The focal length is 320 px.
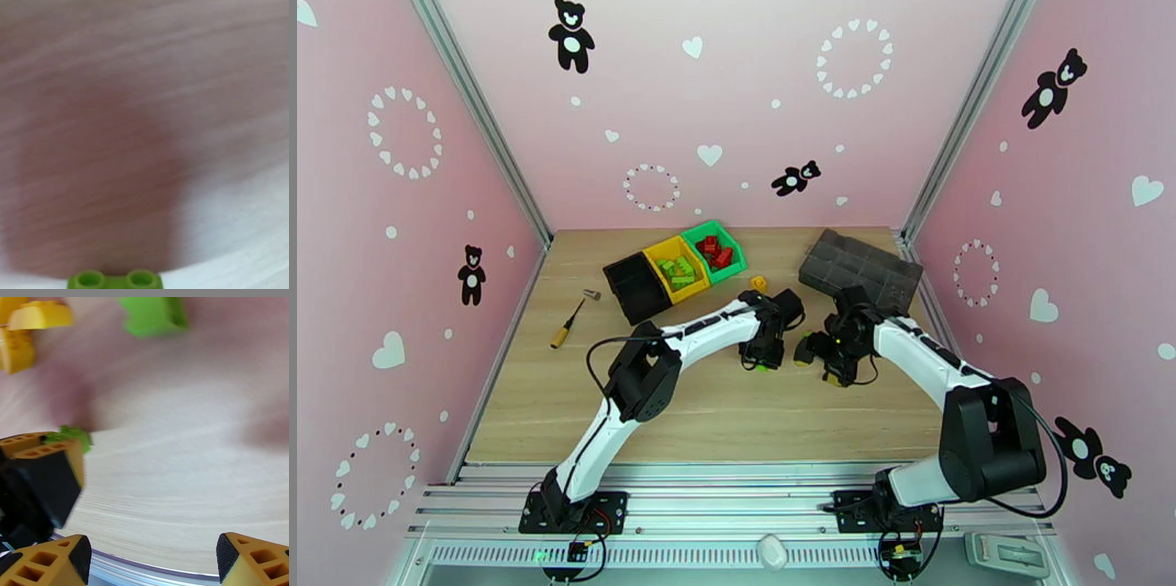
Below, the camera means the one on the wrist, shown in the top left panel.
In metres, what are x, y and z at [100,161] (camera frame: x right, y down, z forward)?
(-0.012, 0.005, 0.087)

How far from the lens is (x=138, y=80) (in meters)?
0.083

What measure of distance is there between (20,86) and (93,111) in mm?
21

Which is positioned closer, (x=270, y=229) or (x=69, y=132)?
(x=69, y=132)

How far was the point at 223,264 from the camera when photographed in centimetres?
10.6

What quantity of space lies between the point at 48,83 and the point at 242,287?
0.103 meters

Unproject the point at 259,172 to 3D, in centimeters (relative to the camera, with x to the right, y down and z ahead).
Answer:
(3.8, 0.9, 9.7)

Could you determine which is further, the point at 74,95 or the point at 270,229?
the point at 270,229

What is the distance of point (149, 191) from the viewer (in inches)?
3.64

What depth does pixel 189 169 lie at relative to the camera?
3.63 inches

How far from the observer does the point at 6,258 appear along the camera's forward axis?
3.64 inches

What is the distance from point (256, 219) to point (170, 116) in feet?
0.161

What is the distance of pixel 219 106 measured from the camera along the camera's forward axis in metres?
0.088

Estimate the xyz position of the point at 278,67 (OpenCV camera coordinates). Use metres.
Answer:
(0.041, -0.024, 0.087)

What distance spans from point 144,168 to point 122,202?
0.040ft

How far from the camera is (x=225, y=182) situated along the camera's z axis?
0.313ft

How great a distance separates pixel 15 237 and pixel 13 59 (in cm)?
5.5

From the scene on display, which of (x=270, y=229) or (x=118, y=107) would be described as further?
(x=270, y=229)

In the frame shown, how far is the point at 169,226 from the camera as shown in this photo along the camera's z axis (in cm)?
9.7

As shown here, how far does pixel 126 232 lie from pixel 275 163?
2.09 inches

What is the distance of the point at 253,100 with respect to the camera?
8.9 centimetres
